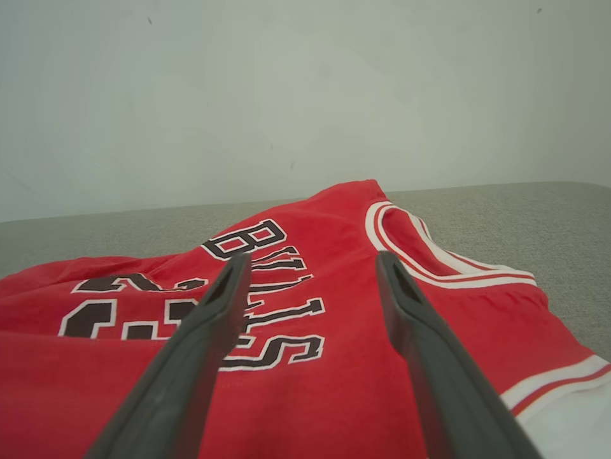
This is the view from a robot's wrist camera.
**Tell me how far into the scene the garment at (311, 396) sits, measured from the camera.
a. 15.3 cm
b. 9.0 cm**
a.

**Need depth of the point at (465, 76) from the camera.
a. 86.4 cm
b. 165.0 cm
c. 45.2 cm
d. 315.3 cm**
c.

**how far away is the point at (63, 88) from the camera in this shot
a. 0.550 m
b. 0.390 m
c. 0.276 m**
a.

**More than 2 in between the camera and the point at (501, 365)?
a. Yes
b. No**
a.

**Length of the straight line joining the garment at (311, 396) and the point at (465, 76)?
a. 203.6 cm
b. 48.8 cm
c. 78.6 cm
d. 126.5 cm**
b.

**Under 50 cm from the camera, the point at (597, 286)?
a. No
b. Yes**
b.

